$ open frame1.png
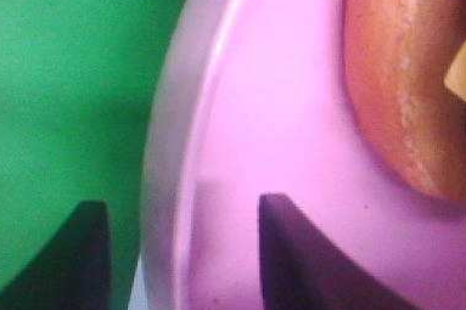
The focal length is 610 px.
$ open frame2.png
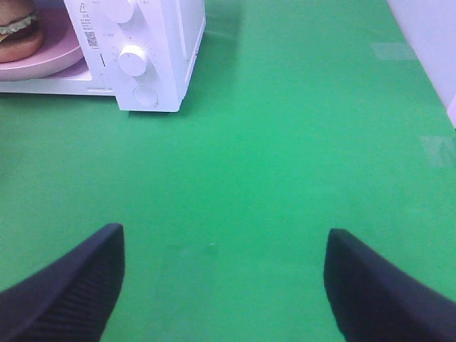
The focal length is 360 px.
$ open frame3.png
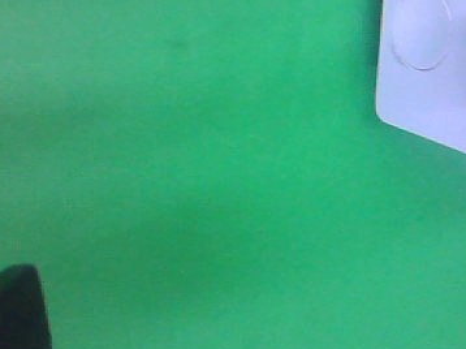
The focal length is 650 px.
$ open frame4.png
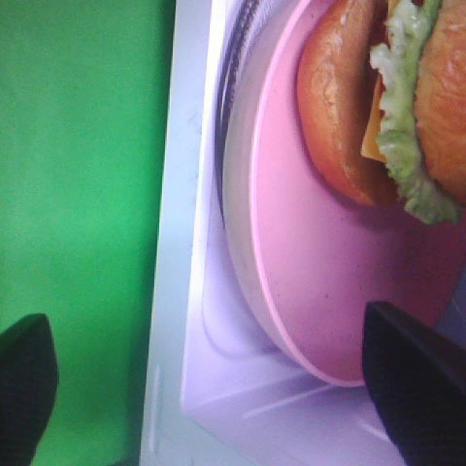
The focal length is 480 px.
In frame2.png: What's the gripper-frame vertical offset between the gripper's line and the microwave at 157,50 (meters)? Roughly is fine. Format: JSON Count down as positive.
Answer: {"down_m": -0.04}
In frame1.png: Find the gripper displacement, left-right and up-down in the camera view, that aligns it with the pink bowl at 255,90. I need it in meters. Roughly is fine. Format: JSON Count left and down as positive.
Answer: {"left_m": -0.02, "down_m": -0.02}
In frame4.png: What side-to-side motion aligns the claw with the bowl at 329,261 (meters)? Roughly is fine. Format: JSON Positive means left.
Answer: {"left_m": -0.07}
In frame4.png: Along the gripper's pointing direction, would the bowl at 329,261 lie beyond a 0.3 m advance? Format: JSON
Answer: {"estimate": false}
